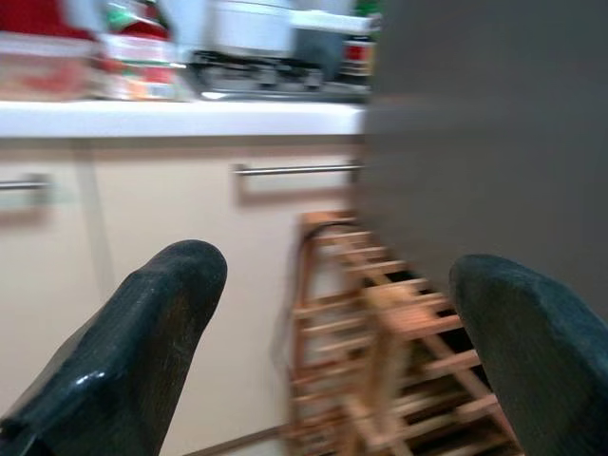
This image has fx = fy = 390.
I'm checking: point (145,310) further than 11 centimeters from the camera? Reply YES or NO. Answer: NO
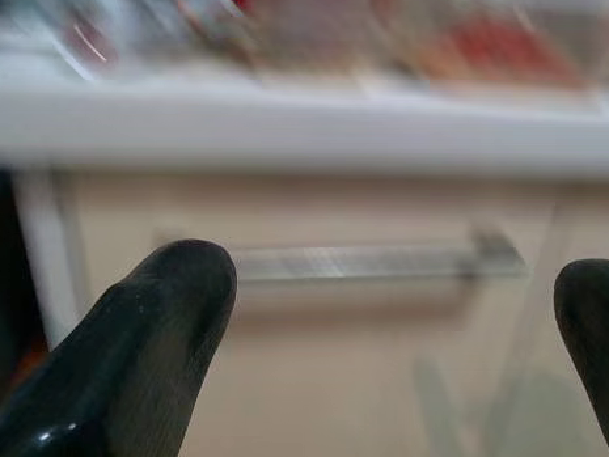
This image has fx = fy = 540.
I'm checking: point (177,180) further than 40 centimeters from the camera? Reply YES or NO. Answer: NO
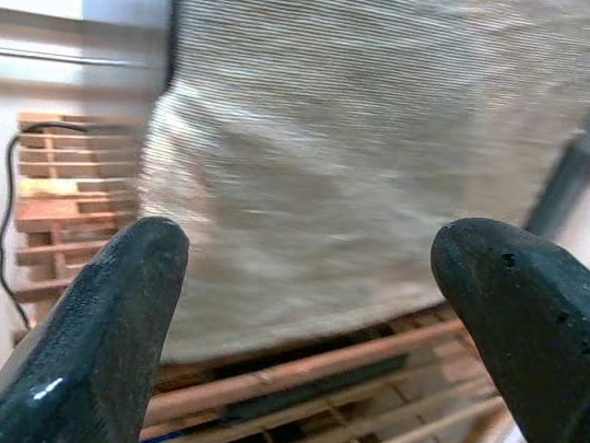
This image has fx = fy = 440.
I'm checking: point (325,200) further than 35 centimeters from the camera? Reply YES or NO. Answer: NO
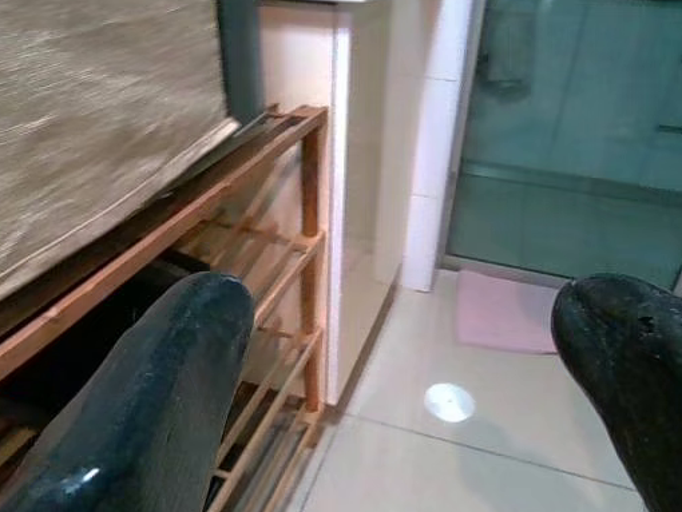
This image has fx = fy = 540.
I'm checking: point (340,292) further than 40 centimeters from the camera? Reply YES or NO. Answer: YES
